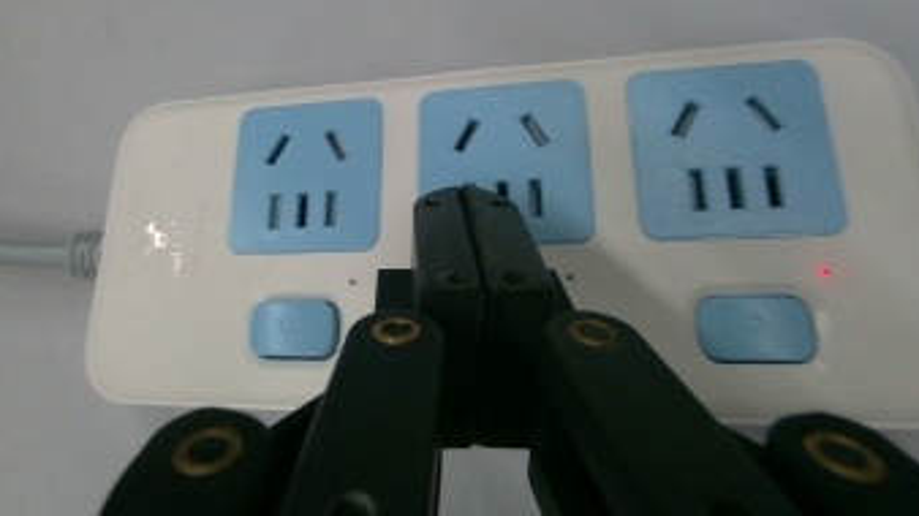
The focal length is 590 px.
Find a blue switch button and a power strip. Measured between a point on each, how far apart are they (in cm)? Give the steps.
Blue switch button: pixel (754, 327), depth ≈ 10.0 cm
Power strip: pixel (719, 177), depth ≈ 10.8 cm
Offset in the image plane ≈ 2.6 cm
Depth offset = 10.8 - 10.0 = 0.8 cm
Straight-line distance = sqrt(offset in the image plane^2 + depth offset^2) = sqrt(2.6^2 + 0.8^2) = 2.7 cm
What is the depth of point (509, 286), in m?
0.072
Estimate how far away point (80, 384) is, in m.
0.159
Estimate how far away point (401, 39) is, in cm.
16.7
